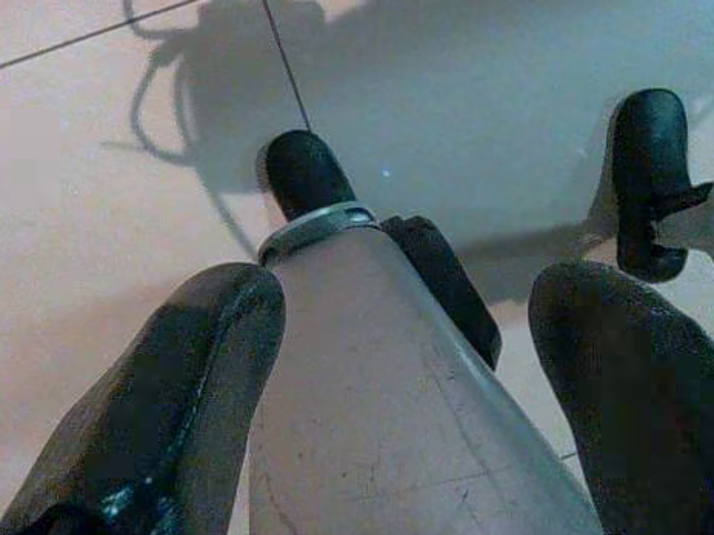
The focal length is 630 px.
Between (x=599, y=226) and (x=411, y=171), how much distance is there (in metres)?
0.204

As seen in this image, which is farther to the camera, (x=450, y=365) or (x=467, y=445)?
(x=450, y=365)

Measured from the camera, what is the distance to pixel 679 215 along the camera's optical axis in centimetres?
54.2

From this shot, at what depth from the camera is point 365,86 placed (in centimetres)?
58.1

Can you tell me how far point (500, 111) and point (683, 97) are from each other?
0.186 meters

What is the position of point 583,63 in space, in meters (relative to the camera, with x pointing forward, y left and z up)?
(0.587, -0.219, 0.196)

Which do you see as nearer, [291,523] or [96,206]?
[291,523]

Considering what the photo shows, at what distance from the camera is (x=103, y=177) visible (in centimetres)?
58.9

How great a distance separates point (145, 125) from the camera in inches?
22.73

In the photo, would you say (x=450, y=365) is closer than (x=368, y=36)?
Yes

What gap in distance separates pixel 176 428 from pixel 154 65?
56.5 cm

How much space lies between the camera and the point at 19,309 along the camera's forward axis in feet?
2.036

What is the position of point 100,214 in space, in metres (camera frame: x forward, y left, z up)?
(0.598, 0.246, 0.051)

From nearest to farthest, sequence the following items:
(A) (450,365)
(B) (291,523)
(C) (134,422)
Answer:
(C) (134,422), (B) (291,523), (A) (450,365)

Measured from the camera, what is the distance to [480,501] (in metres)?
0.115

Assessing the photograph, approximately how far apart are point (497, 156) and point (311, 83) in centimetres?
19.4

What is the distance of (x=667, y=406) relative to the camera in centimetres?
6.9

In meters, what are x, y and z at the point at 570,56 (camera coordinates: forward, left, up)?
(0.584, -0.205, 0.203)

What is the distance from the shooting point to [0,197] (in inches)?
23.20

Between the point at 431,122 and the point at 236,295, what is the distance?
0.534 metres

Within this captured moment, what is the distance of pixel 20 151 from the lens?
0.578 metres

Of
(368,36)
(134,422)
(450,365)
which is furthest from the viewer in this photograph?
(368,36)

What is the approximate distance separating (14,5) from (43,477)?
609 mm
